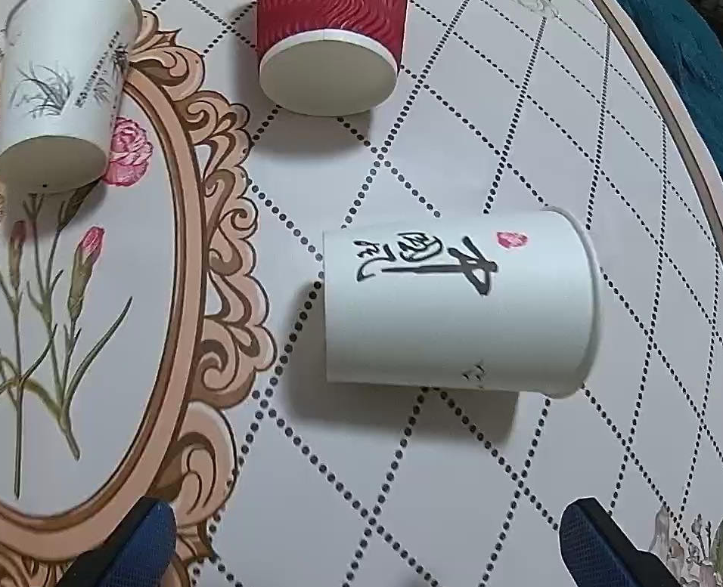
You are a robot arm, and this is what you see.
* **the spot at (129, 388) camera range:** 0.166 metres
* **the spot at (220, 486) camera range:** 0.161 metres
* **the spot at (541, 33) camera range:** 0.287 metres
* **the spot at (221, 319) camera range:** 0.182 metres
